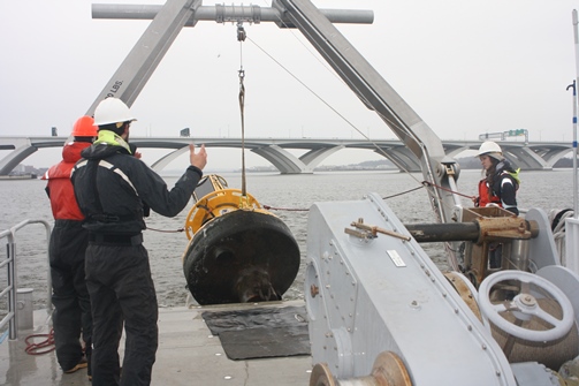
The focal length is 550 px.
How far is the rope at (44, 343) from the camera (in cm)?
501.2
